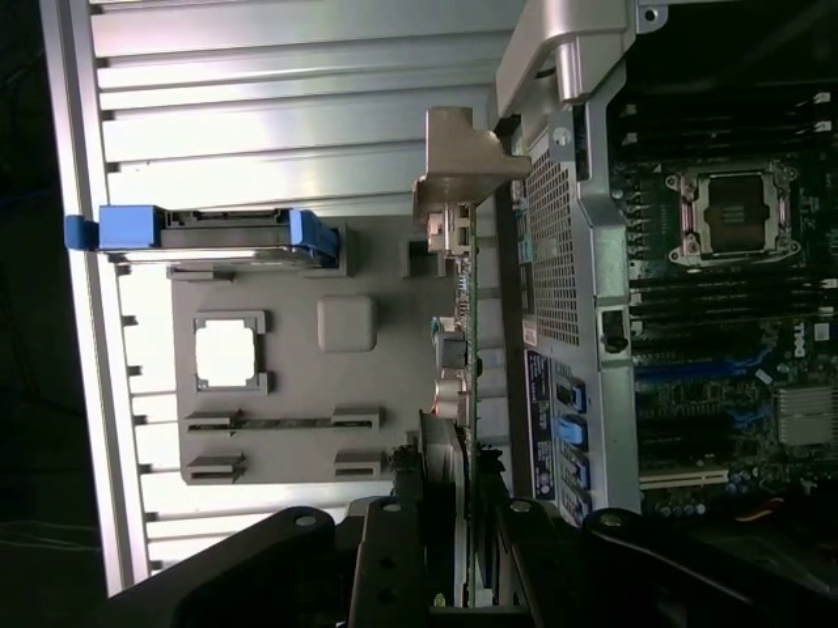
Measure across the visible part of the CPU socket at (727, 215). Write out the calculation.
Actual size ≈ 8.5 cm
Edges: (680, 218), (790, 212)
Size in the image = √((790 − 680)² + (218 − 212)²) = 110 px
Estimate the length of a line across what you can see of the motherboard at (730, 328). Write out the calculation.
Actual size ≈ 31.6 cm
Edges: (722, 91), (737, 507)
Size in the image = √((737 − 722)² + (507 − 91)²) = 416 px
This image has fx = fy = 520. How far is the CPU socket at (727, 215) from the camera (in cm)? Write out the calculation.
Depth = focal length × actual size / size in the image = 520 × 8.5 / 110 = 40.2 cm
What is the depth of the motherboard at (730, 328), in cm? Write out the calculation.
Depth = focal length × actual size / size in the image = 520 × 31.6 / 416 = 39.5 cm
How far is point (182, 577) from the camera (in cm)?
8.2
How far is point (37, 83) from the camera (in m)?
1.223
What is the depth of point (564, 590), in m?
0.079
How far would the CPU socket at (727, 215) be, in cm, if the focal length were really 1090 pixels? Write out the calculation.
Depth = focal length × actual size / size in the image = 1090 × 8.5 / 110 = 84.2 cm
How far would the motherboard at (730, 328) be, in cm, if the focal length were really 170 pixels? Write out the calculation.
Depth = focal length × actual size / size in the image = 170 × 31.6 / 416 = 12.9 cm
